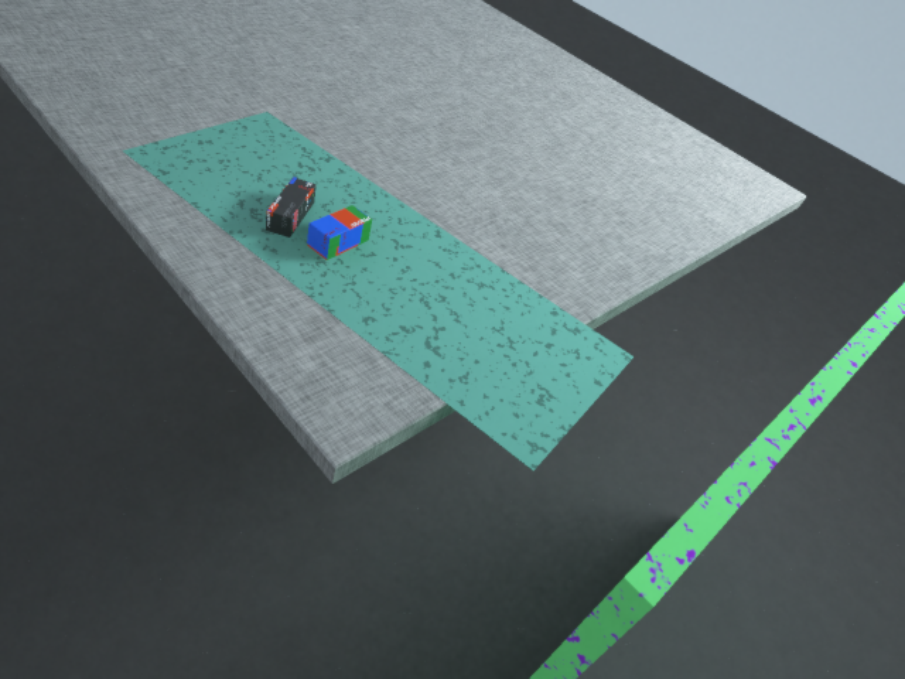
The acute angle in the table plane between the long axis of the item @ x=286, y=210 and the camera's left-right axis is 79°.
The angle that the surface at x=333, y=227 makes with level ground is 1°.
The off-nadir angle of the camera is 47°.
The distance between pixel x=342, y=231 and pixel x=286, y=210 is 7.7 cm.
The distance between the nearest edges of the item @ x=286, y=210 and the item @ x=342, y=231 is 2.4 cm.
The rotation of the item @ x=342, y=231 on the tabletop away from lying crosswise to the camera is 51°.
